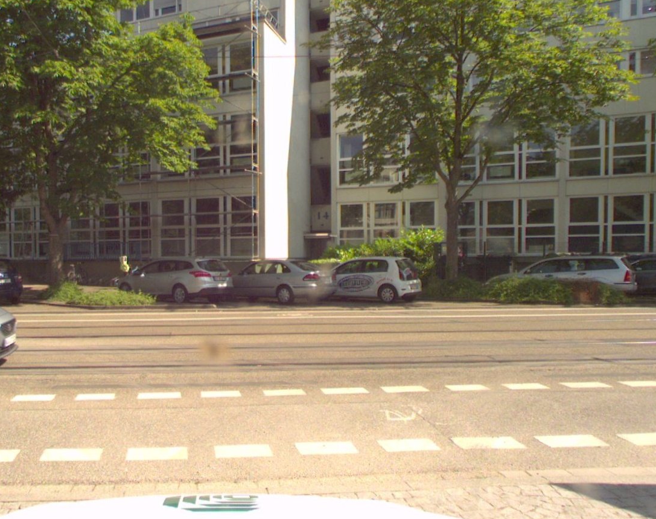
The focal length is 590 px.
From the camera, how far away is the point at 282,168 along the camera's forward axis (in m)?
28.8

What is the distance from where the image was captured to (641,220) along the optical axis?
3150cm

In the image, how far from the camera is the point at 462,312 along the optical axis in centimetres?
1641

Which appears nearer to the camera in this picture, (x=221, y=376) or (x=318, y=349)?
(x=221, y=376)

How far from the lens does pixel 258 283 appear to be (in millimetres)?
19047

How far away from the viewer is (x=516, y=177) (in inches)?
1286

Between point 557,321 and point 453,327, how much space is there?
9.15ft

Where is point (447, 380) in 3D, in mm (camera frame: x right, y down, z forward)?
(1351, 1466, 7575)

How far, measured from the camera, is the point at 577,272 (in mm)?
21030

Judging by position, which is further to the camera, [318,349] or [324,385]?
[318,349]

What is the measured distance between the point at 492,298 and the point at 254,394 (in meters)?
14.4

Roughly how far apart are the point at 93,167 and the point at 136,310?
550 centimetres

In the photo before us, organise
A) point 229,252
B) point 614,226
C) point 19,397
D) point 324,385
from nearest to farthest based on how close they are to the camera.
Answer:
point 19,397 < point 324,385 < point 229,252 < point 614,226

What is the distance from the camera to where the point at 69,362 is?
780 centimetres

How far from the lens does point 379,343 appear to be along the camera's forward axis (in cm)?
1033

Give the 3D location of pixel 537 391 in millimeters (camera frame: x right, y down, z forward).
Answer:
(2214, 1450, 7146)

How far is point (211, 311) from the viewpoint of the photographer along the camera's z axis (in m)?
16.3

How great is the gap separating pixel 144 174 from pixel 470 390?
2286cm

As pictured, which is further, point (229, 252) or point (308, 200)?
point (308, 200)

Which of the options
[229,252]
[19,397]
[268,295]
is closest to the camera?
[19,397]

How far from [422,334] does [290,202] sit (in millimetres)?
19498

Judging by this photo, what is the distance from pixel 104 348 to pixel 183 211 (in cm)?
2177

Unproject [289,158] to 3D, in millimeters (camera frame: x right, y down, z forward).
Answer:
(-2217, -5033, 29994)
